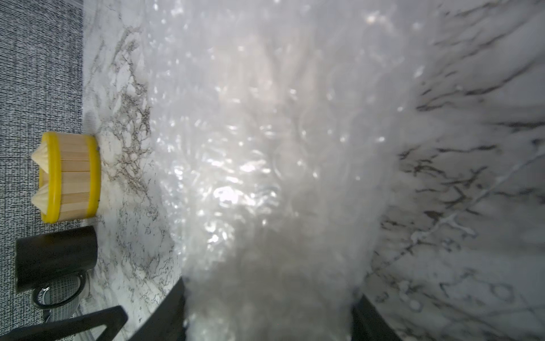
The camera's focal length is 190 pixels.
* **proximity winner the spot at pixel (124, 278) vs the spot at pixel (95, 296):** spot at pixel (124, 278)
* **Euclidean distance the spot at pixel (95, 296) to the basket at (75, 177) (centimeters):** 20.9
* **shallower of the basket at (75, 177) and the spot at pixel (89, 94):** basket at (75, 177)
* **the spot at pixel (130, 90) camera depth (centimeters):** 27.3
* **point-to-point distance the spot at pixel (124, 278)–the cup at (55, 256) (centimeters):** 17.2
